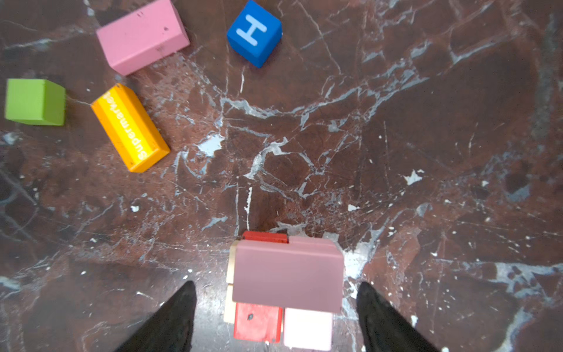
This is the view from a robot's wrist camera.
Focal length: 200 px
> Robot, how far up or down in your own frame do you need to shift to line up with the red block at (257,319)?
down: 1.7 inches
> You're looking through the wrist camera. How would you move to aim straight at the pink block at (147,34)?
left: 3.7 inches, up: 4.3 inches
> I need the offset from my fingertips to the blue cube along my own left/right, up/down and forward/back axes.
left: 0.5 inches, up: 4.3 inches, forward: 4.4 inches
> In which direction and by how much should the end effector translate sideways to align with the red block at (257,319)?
left: 0.4 inches
> Gripper-frame vertical error to the orange Supermarket block at (137,141)?
up: 1.7 inches
